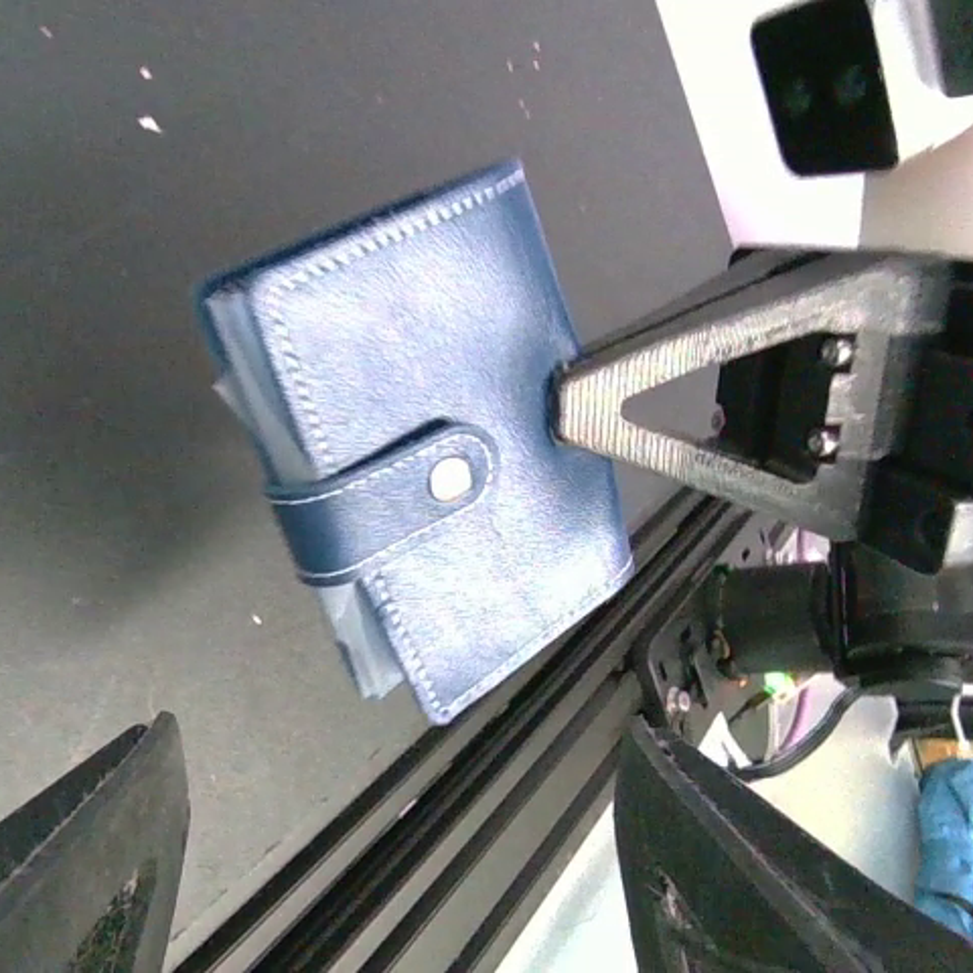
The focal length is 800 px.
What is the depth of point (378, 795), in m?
0.279
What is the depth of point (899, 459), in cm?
18.6
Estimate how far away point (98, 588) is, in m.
0.216
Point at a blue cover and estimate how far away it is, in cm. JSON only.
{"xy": [416, 335], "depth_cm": 16.4}
